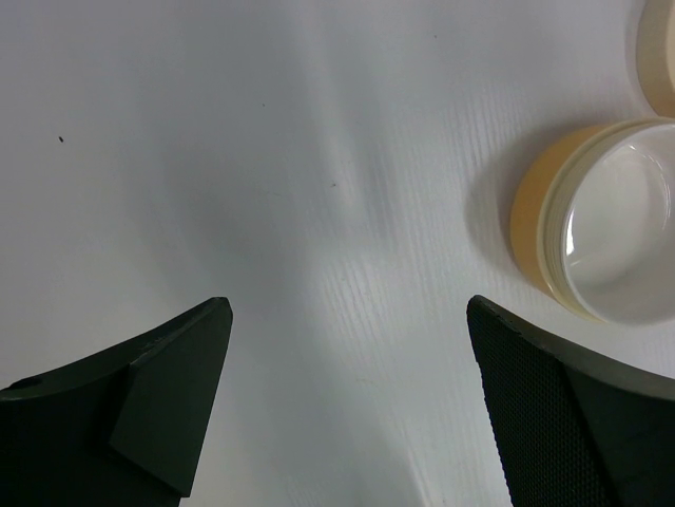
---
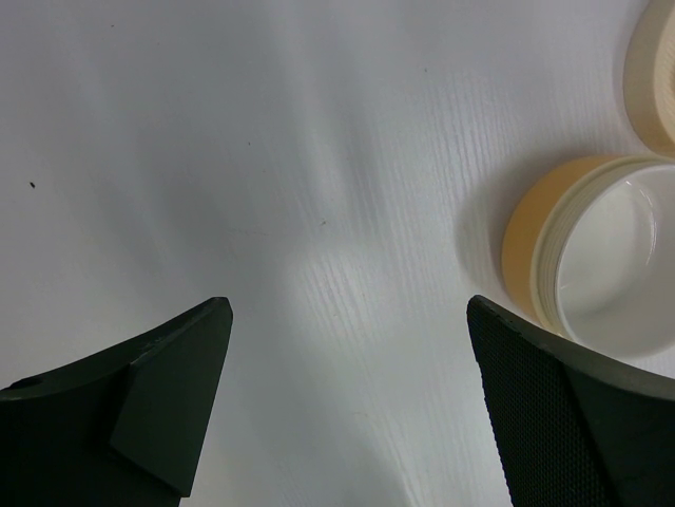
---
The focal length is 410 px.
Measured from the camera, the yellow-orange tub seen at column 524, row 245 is 9.0 in away.
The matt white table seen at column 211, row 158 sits 8.6 in from the camera.
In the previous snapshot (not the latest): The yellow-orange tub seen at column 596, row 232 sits 10.3 in from the camera.
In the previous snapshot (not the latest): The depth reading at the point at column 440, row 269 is 10.4 in.
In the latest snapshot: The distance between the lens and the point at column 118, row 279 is 8.9 in.
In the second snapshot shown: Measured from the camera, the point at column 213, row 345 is 5.2 in away.
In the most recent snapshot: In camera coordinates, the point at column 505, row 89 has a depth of 9.2 in.
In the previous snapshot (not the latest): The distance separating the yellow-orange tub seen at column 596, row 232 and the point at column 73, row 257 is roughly 12.6 in.
